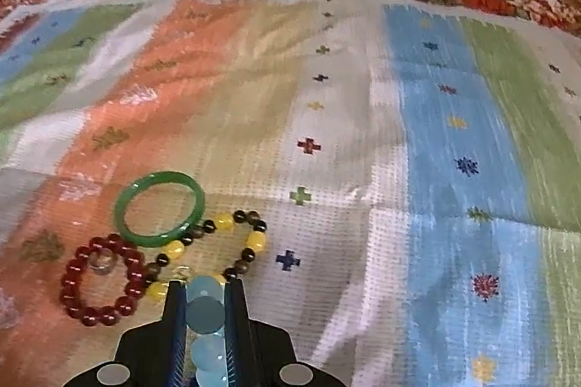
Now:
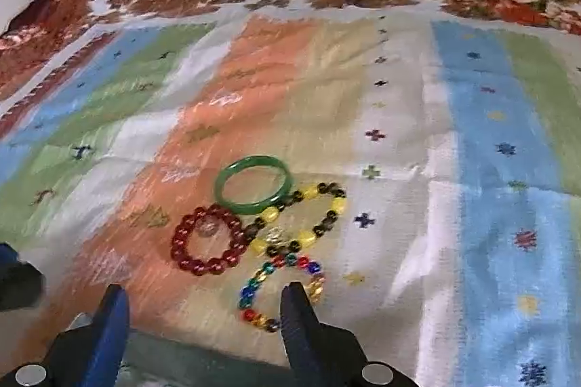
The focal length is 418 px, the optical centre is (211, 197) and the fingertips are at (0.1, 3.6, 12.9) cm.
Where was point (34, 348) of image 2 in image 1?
out of view
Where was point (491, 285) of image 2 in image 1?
[440, 347]
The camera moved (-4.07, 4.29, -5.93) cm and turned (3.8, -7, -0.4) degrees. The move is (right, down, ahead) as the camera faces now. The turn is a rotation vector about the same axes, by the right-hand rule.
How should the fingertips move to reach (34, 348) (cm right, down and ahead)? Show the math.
In image 1: out of view, so can't triangulate
Depth ≈ 29.3 cm
Right of the camera ≈ -14.0 cm
Down from the camera ≈ 11.9 cm
From the fingertips = (right, down, depth) − fingertips = (-14.0, 11.9, 29.3) − (0.1, 3.6, 12.9) = (-14.1, 8.3, 16.4) cm
Between the fingers? no
